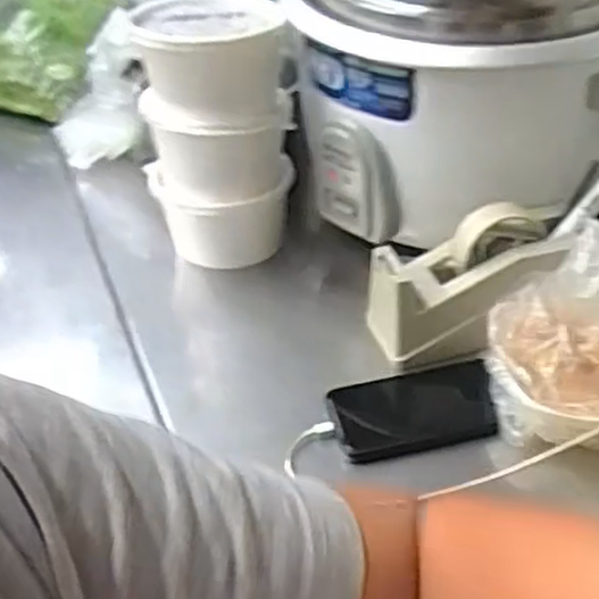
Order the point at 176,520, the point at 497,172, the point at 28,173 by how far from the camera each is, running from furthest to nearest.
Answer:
the point at 28,173
the point at 497,172
the point at 176,520

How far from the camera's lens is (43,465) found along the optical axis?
0.693 feet

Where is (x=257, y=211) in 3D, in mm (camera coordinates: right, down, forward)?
(-37, -81, 776)

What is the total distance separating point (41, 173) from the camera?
1094mm

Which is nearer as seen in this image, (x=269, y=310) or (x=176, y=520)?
(x=176, y=520)

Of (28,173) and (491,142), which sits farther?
(28,173)

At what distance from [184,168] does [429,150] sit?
228 mm

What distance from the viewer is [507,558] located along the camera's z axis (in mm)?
266

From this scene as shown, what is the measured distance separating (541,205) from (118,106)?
1.582 feet

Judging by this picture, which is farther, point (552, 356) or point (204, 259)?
point (204, 259)

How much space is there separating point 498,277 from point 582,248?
0.296ft

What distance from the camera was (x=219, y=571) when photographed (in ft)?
0.768

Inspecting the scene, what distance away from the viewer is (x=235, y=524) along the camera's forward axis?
24.6 cm

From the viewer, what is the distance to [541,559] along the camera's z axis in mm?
257

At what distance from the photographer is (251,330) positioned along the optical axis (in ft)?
2.618

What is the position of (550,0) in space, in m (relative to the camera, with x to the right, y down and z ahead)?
(0.214, -0.253, 0.681)

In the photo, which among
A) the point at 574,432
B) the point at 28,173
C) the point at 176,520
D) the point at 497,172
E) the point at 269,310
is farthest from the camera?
the point at 28,173

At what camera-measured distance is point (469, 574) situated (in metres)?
0.274

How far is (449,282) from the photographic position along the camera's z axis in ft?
2.241

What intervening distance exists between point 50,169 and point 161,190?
13.70 inches

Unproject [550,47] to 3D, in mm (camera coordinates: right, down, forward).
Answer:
(204, -203, 645)

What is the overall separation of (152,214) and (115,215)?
0.048 meters

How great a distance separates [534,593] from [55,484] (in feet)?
0.513
